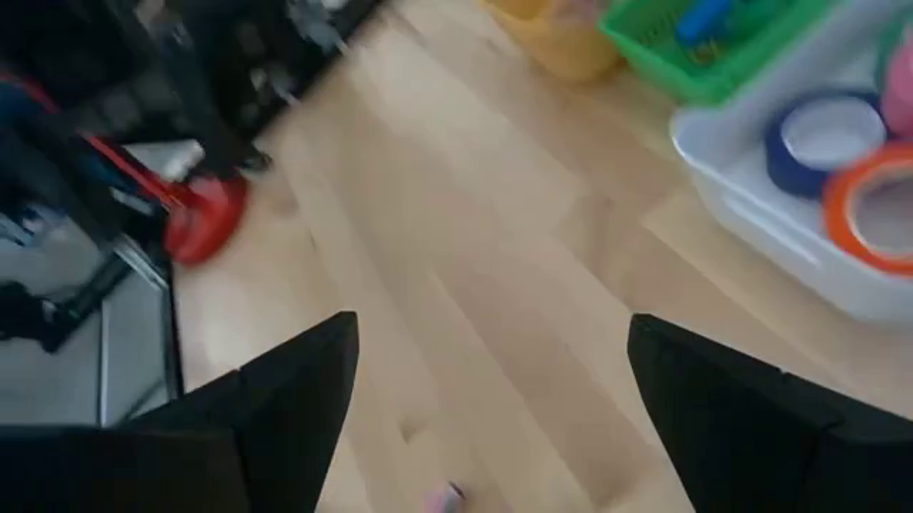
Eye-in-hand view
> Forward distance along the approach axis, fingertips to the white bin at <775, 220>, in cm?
11.2 cm
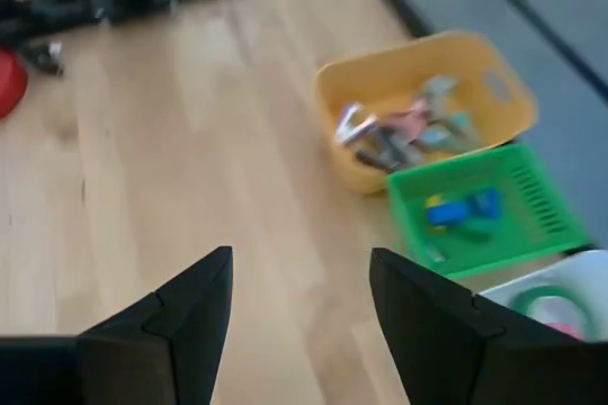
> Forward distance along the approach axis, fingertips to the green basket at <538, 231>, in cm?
24.0 cm
